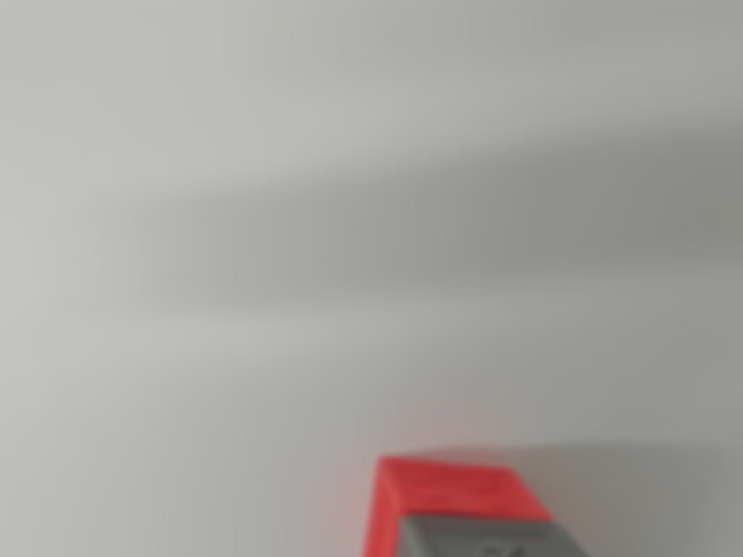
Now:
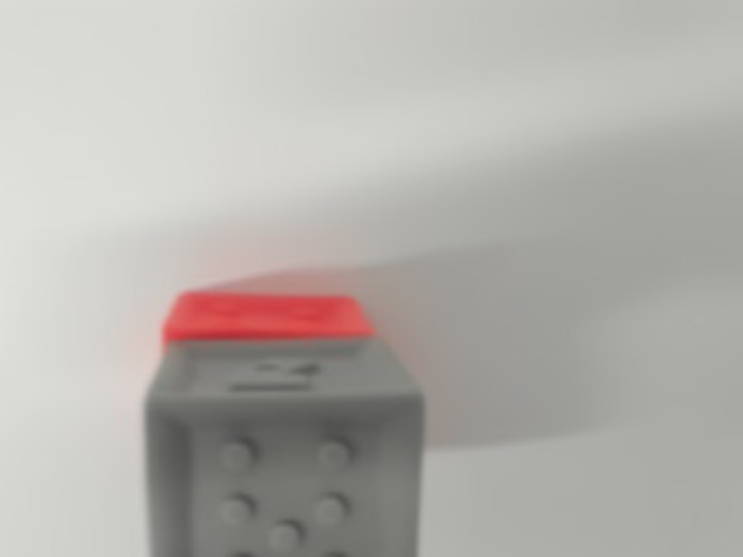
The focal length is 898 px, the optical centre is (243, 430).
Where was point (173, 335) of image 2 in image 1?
[405, 510]
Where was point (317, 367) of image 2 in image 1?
[522, 549]
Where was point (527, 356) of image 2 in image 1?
[641, 521]
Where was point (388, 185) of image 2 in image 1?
[547, 390]
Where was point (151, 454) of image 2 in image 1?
out of view
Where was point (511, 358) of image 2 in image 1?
[629, 522]
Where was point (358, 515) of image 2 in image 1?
out of view
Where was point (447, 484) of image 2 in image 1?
out of view
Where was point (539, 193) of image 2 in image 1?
[661, 403]
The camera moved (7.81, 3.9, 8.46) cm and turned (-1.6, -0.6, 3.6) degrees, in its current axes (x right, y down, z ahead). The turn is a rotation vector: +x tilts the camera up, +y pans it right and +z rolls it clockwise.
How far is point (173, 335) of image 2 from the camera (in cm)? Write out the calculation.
In image 1: (405, 510)
Lens distortion: small
Without the rotation = (405, 510) rotated by (1.6, 0.6, -3.6) degrees = (418, 474)
Shift in x = 418 - 173 = 245 px
Pixels from centre = 418 - 243 = 175 px
Depth = (focal length * move right - pixels from centre * move ahead) / shift = (898 * 7.81 - 175 * 8.46) / 245 = (7013.38 - 1480.5) / 245 = 5532.88 / 245 = 22.6 cm
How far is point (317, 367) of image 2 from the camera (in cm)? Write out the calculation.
In image 1: (522, 549)
Lens distortion: small
Without the rotation = (522, 549) rotated by (1.6, 0.6, -3.6) degrees = (538, 506)
Shift in x = 538 - 317 = 221 px
Pixels from centre = 538 - 243 = 295 px
Depth = (focal length * move right - pixels from centre * move ahead) / shift = (898 * 7.81 - 295 * 8.46) / 221 = (7013.38 - 2495.7) / 221 = 4517.68 / 221 = 20.4 cm
